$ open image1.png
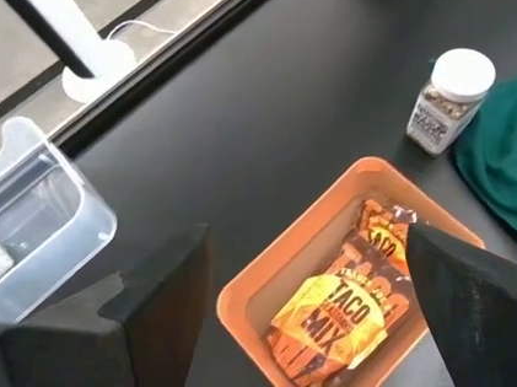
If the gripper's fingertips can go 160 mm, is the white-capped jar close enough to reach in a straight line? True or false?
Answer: false
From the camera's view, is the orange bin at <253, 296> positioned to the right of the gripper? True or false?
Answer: false
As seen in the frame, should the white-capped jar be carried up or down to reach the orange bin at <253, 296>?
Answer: down
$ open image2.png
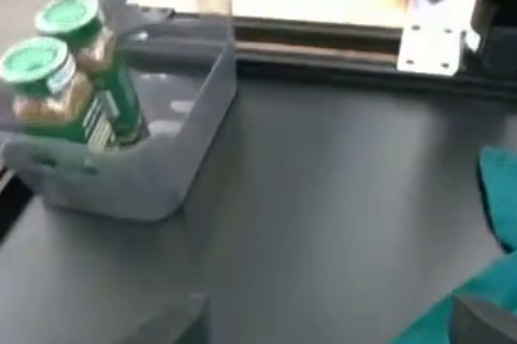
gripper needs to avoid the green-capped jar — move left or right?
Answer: right
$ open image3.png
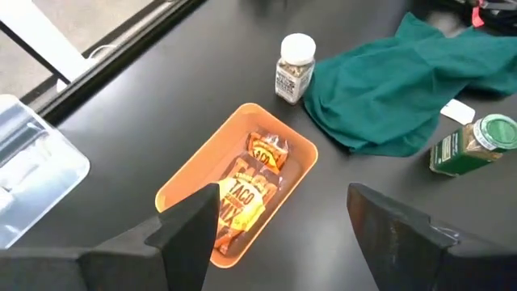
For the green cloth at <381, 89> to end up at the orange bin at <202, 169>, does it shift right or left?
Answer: left
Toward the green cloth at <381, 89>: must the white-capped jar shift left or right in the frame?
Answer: right
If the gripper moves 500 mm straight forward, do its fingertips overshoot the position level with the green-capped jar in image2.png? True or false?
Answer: true
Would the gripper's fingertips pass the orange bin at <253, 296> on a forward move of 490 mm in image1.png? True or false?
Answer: true
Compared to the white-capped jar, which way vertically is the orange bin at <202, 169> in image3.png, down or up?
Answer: down
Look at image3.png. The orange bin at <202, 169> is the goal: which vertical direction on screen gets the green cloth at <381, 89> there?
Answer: down
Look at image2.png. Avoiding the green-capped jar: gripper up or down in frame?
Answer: down
